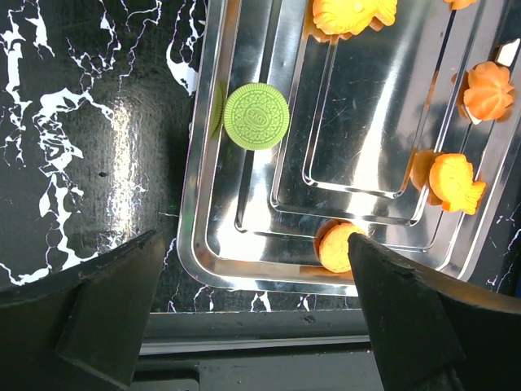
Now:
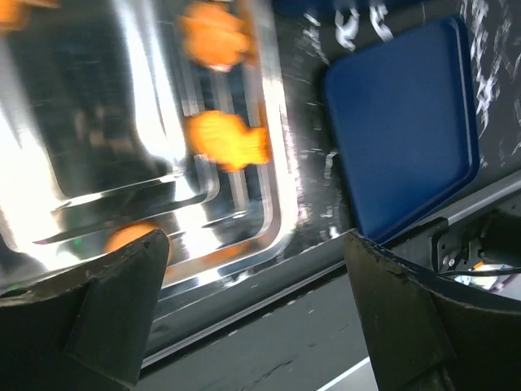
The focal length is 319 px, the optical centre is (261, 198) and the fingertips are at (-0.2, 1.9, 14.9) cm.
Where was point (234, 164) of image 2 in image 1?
[452, 205]
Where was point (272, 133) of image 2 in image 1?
[493, 191]
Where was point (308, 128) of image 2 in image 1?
[515, 197]
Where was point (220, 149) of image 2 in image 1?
[450, 188]
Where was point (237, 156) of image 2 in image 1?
[459, 200]
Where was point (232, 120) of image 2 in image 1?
[469, 168]
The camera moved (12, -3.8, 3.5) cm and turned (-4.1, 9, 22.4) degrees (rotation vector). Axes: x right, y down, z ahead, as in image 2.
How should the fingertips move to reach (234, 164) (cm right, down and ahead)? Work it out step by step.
In image 1: (452, 205)
Lens distortion: small
Without the rotation = (452, 205) rotated by (4.1, -9, -22.4) degrees = (377, 124)
Disparity in x = 377 - 234 = 143 px
Pixels from centre = 377 - 261 = 116 px
Depth = (focal length * move right - pixels from centre * move ahead) / disparity = (319 * 12 - 116 * 3.5) / 143 = (3828 - 406) / 143 = 3422 / 143 = 23.9 cm
Right of the camera = (x - centre x) * depth / focal length = (234 - 261) * 23.9 / 319 = -2.0 cm
Down from the camera = (y - centre y) * depth / focal length = (164 - 198) * 23.9 / 319 = -2.5 cm
Offset = (right, down, depth) - fingertips = (-2.0, -2.5, 23.9) - (-0.2, 1.9, 14.9) = (-1.8, -4.4, 9.0) cm
Would closing now pinch that exact spot? no
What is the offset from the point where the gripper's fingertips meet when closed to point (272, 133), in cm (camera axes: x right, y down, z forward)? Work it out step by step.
In image 1: (493, 191)
Lens distortion: small
Without the rotation = (493, 191) rotated by (4.1, -9, -22.4) degrees = (405, 98)
Disparity in x = 405 - 272 = 133 px
Pixels from centre = 405 - 261 = 144 px
Depth = (focal length * move right - pixels from centre * move ahead) / disparity = (319 * 12 - 144 * 3.5) / 133 = (3828 - 504) / 133 = 3324 / 133 = 25.0 cm
Right of the camera = (x - centre x) * depth / focal length = (272 - 261) * 25.0 / 319 = 0.9 cm
Down from the camera = (y - centre y) * depth / focal length = (133 - 198) * 25.0 / 319 = -5.1 cm
Offset = (right, down, depth) - fingertips = (0.9, -5.1, 25.0) - (-0.2, 1.9, 14.9) = (1.1, -7.0, 10.1) cm
Would closing now pinch that exact spot? no
